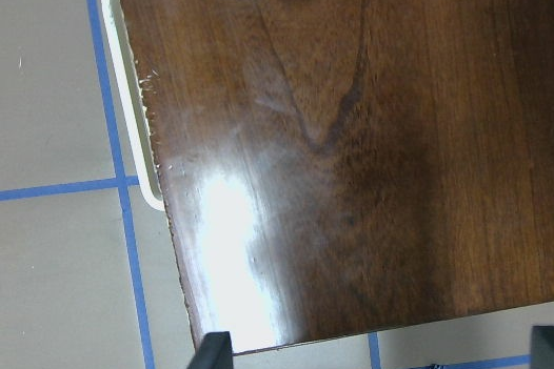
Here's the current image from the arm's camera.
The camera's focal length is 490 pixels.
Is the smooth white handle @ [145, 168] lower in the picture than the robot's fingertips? no
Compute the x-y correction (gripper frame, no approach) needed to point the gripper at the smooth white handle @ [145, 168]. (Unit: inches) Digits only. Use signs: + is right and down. -6.5, -1.1
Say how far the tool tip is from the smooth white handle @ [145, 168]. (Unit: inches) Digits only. 11.1
